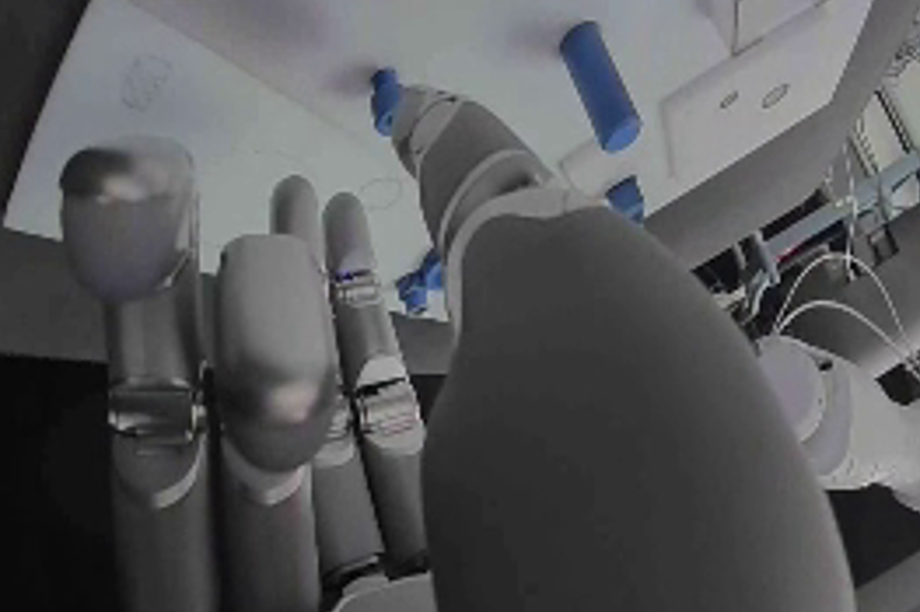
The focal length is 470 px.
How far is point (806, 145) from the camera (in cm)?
41.9
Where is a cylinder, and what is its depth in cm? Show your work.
Location: (613, 120)
Opposite edges: (576, 30), (625, 146)
Apparent span = sqrt((625 - 576)^2 + (146 - 30)^2) = 126 px
True span ≈ 3.9 cm
Depth = focal length * true span / apparent span = 470 * 3.9 / 126 = 14.5 cm
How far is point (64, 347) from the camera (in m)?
0.216
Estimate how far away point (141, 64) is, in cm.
11.4
